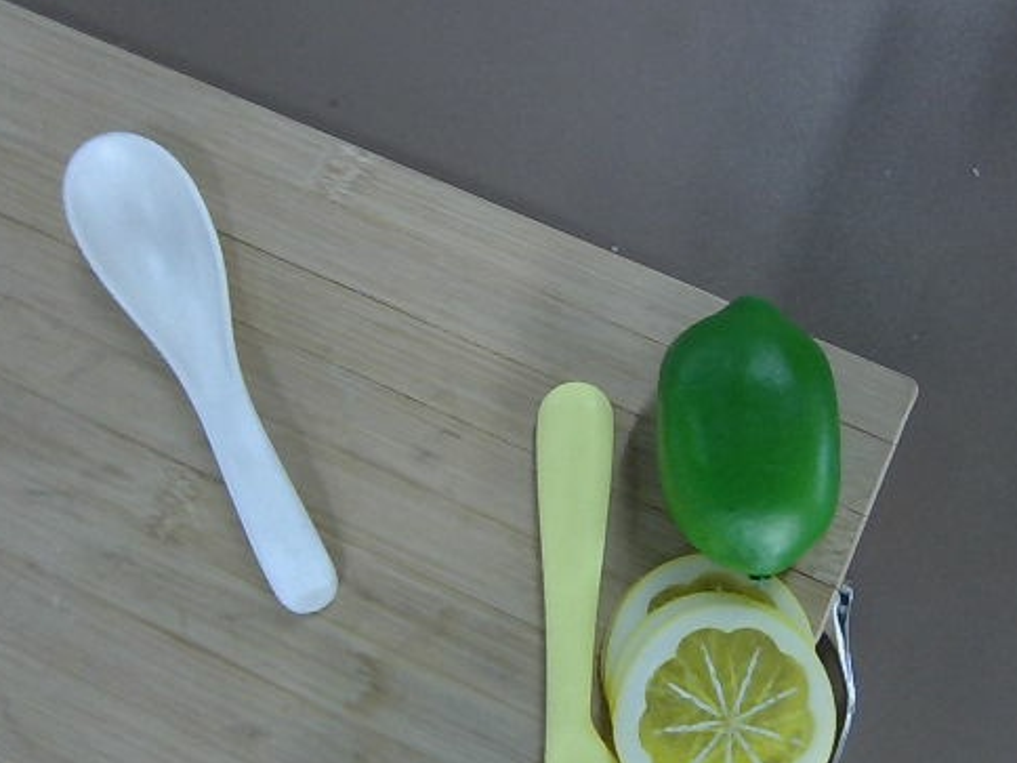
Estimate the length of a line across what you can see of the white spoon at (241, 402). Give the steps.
Actual size ≈ 14.4 cm
Opposite edges: (95, 139), (336, 573)
Size in the image = √((336 − 95)² + (573 − 139)²) = 496 px
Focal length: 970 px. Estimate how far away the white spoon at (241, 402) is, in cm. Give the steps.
Distance from the camera = focal length × actual size ÷ size in the image = 970 × 14.4 ÷ 496 = 28.2 cm
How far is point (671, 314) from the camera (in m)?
0.290
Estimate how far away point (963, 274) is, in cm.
30.5
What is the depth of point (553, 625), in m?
0.269
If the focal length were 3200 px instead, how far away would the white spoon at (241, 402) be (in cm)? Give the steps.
Distance from the camera = focal length × actual size ÷ size in the image = 3200 × 14.4 ÷ 496 = 92.9 cm
